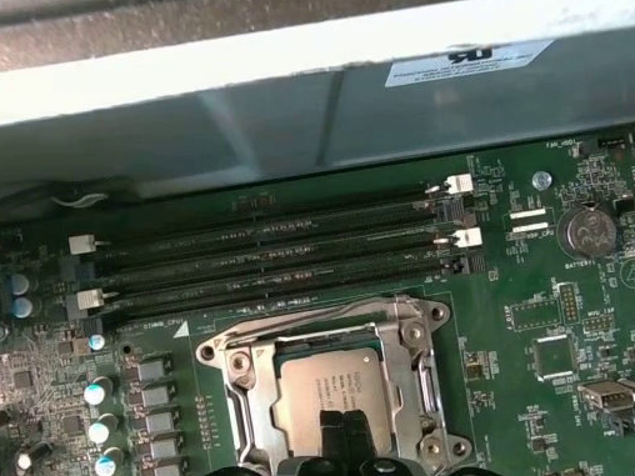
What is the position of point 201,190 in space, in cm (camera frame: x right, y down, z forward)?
(-4.7, -1.9, 20.0)

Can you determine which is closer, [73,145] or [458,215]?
[73,145]

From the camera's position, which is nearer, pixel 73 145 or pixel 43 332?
pixel 73 145

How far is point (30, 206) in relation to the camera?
0.179 m

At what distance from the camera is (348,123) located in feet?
0.427

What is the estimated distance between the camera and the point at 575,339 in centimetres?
20.4

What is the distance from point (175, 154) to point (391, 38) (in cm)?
10.7

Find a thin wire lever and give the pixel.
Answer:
(345,310)

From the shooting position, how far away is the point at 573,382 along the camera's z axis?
0.204 m

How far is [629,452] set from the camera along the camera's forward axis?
0.204 meters

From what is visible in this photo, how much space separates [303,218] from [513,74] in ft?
0.351

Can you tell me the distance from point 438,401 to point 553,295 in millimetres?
65

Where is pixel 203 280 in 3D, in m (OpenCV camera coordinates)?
(-0.046, 0.017, 0.197)

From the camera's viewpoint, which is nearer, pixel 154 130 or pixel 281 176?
pixel 154 130

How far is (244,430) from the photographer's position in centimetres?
19.4

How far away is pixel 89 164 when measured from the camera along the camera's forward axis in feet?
0.477

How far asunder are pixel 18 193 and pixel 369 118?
0.113 meters

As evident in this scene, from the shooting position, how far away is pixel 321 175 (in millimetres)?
202

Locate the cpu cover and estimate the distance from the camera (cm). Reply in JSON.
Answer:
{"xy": [253, 397], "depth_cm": 19.3}
